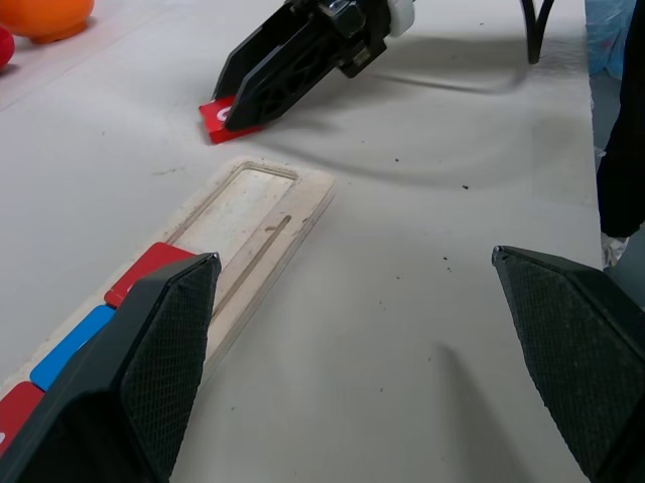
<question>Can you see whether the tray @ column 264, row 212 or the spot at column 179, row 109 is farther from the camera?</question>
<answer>The spot at column 179, row 109 is the more distant one.</answer>
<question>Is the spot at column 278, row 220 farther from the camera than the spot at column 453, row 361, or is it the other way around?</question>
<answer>The farther one is the spot at column 278, row 220.</answer>
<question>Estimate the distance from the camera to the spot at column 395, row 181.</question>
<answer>It's 18.6 cm away.</answer>
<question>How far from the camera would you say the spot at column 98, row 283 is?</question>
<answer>Close to 16.3 cm.</answer>
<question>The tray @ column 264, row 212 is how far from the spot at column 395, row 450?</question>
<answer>Straight line: 11.0 cm.</answer>
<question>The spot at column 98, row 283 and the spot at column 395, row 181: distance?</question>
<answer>Around 13.7 cm, point to point.</answer>
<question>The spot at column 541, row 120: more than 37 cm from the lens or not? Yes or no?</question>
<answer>no</answer>
